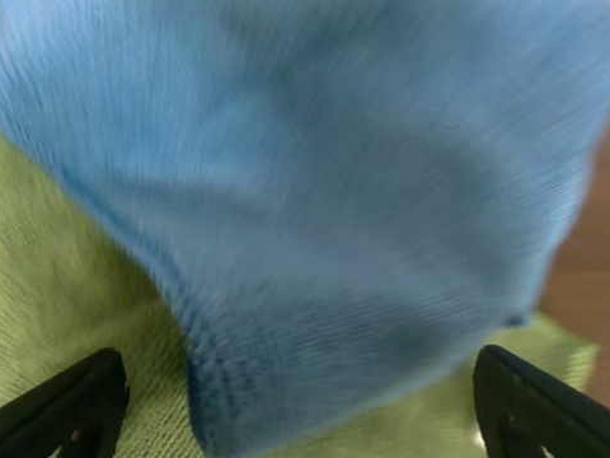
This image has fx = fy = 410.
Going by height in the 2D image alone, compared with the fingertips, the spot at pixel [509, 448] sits lower.
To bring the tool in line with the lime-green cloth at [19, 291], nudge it left.
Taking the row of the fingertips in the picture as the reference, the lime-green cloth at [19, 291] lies above it.
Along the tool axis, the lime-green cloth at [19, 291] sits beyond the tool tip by 0.5 in.
